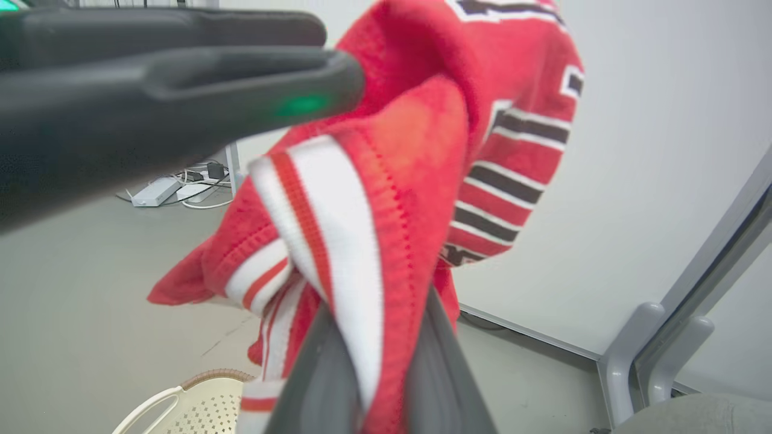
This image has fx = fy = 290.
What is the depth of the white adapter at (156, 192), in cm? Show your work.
Actual size ≈ 16.0 cm
Edge pixels: (138, 206), (175, 179)
Size in pixels = √((175 - 138)² + (206 - 179)²) = 46 px
Depth = focal length · actual size / size in pixels = 290 · 16.0 / 46 = 100.9 cm
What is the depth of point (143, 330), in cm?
62.1
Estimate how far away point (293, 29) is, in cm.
7.3
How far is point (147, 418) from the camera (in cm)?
35.1
